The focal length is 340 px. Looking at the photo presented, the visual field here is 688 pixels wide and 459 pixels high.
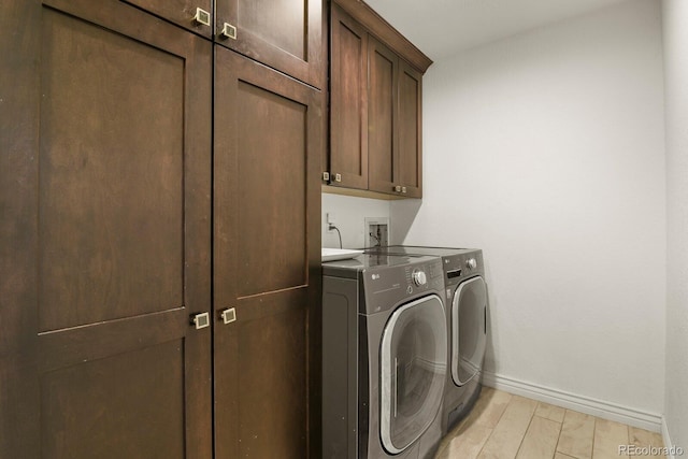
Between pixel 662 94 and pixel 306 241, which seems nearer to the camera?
pixel 306 241

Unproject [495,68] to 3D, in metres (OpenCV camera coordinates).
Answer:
(1.08, -1.16, 2.42)

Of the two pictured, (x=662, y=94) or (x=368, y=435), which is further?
(x=662, y=94)

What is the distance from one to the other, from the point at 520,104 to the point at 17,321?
2702mm

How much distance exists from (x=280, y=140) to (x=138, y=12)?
54cm

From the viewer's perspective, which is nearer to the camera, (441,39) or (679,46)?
(679,46)

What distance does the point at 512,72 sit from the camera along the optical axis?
235 centimetres

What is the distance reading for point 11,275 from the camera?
0.71m

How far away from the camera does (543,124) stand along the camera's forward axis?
88.0 inches

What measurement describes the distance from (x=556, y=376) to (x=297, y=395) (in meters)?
1.84

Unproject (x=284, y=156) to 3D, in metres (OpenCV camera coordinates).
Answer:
(-0.23, -0.28, 1.30)

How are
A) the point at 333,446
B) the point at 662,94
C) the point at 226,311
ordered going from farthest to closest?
the point at 662,94 → the point at 333,446 → the point at 226,311

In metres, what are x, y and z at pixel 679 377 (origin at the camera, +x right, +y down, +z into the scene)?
(1.44, 0.64, 1.45)

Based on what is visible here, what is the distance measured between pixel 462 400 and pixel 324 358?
110cm

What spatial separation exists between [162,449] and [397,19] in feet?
7.96

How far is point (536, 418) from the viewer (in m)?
2.04

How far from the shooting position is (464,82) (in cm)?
255

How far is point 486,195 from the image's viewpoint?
246 cm

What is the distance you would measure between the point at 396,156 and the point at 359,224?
1.85 ft

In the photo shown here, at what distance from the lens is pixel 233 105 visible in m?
1.11

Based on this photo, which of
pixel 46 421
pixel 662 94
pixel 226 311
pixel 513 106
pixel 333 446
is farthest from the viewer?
pixel 513 106

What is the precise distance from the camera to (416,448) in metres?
1.53

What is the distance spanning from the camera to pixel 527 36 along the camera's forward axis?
2.29 metres
